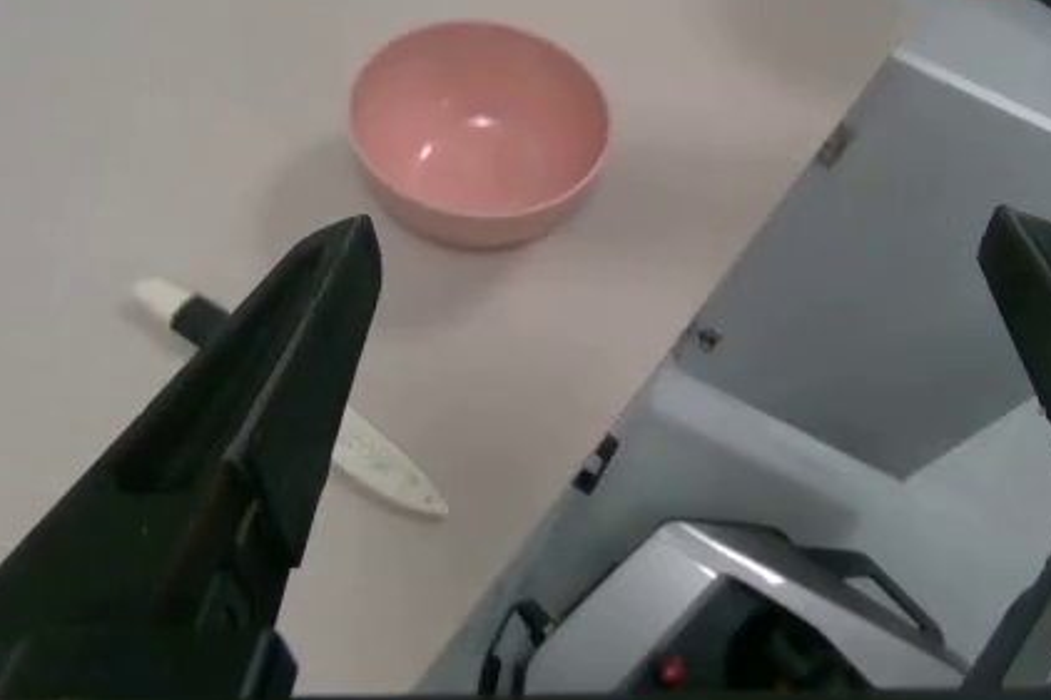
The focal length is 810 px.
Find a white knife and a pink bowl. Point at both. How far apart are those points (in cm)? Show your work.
White knife: at (392, 474), depth ≈ 37.0 cm
Pink bowl: at (479, 133), depth ≈ 49.0 cm
Difference in the image plane ≈ 17.8 cm
Depth difference = 49.0 − 37.0 = 12.0 cm
Total distance = √(difference in the image plane² + depth difference²) = √(17.8² + 12.0²) = 21.5 cm
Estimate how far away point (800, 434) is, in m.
1.27
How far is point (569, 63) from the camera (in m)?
0.48
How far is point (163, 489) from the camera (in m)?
0.08
